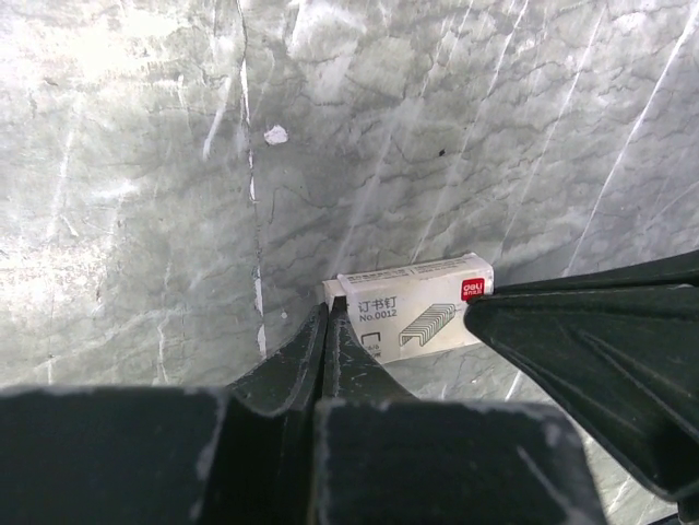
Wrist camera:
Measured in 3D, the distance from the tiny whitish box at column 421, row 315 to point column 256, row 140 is 82 mm.
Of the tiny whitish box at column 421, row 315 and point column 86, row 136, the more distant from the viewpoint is the tiny whitish box at column 421, row 315.
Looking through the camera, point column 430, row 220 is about 160 mm away.
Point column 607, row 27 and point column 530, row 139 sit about 50 mm from each other.
